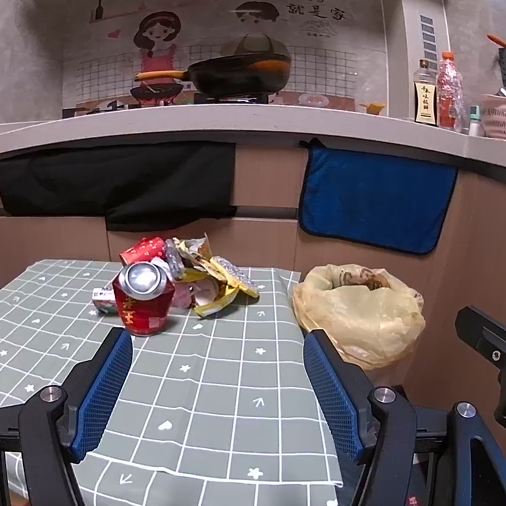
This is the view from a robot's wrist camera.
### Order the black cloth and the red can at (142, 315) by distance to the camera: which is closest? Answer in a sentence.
When the black cloth and the red can at (142, 315) are compared by distance to the camera, the closer is the red can.

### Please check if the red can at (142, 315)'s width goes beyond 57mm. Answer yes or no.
yes

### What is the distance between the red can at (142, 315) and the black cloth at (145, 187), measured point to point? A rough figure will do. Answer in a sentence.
The vector from the red can at (142, 315) to the black cloth at (145, 187) has a length of 313mm.

